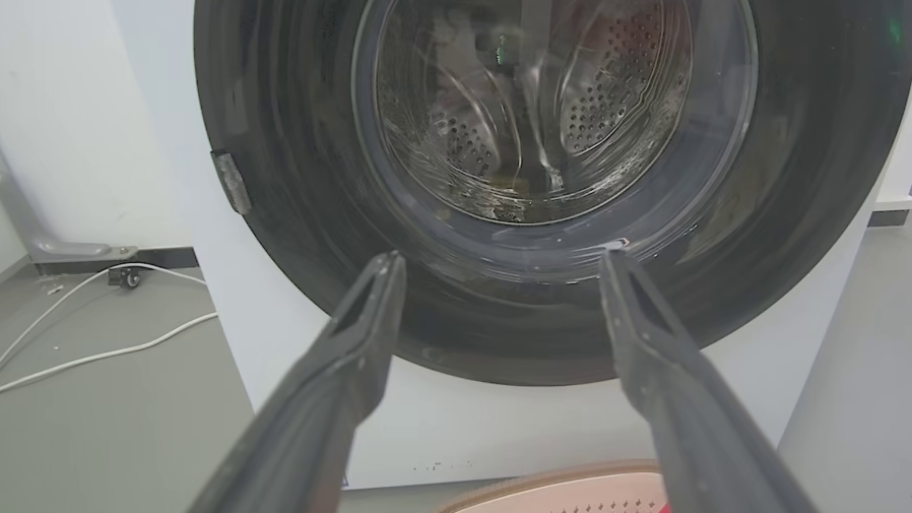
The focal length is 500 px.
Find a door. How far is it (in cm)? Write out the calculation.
Position in the image: (272, 89)
Opposite edges: (208, 135), (890, 135)
Apparent span = 890 - 208 = 682 px
Actual span: about 49.1 cm
Distance = focal length * actual span / apparent span = 500 * 49.1 / 682 = 36.0 cm
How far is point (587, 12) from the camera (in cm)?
39.3
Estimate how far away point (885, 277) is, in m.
1.014
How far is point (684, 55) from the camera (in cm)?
40.7
